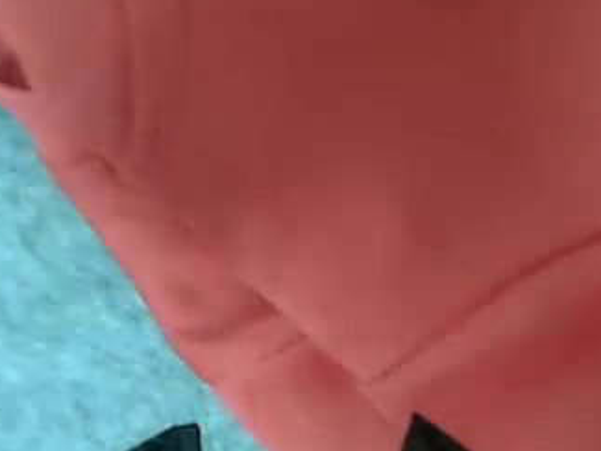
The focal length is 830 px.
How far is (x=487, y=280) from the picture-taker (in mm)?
163

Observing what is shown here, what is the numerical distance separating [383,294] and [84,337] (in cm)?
5.9

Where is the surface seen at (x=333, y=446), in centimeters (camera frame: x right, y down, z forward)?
(0.7, 4.5, 16.9)

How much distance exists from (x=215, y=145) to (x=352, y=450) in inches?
2.68

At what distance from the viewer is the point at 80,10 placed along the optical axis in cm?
14.7

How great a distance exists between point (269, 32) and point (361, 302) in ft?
0.173

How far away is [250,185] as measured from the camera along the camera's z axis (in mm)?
156

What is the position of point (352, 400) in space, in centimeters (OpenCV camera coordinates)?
(1.1, 3.5, 16.7)

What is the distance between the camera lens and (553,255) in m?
0.162

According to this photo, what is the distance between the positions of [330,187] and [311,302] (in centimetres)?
2.2

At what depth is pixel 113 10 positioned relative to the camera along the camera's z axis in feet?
0.486

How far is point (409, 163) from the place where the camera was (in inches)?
6.17

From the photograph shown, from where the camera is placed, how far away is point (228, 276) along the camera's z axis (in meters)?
0.159

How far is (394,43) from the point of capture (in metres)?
0.151

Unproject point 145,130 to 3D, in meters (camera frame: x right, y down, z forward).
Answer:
(-0.028, -0.017, 0.153)

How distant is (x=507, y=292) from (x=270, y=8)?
69 mm

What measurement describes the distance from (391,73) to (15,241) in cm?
7.5

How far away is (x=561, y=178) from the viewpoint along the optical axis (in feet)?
0.519
